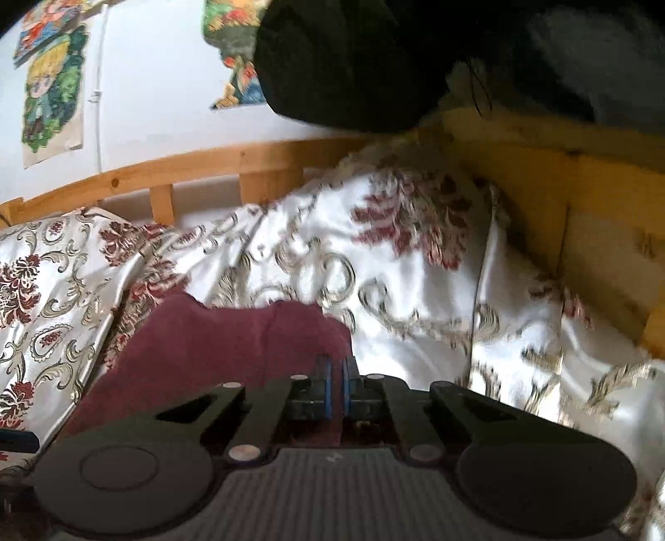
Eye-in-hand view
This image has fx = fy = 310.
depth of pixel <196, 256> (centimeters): 40.9
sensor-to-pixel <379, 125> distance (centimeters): 32.1
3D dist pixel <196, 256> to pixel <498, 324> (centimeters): 38.6
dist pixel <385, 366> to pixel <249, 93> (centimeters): 58.4
